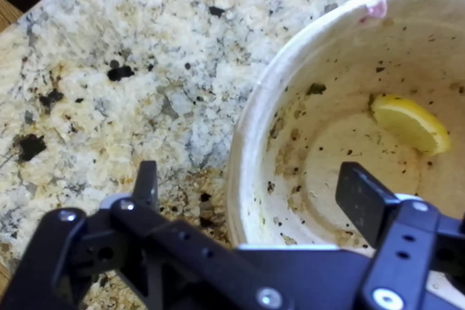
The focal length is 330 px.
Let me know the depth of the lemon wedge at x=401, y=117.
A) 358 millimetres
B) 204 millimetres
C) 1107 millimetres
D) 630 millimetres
B)

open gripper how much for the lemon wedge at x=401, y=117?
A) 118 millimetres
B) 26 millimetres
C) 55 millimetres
B)

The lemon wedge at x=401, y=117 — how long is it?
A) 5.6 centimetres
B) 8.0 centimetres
A)

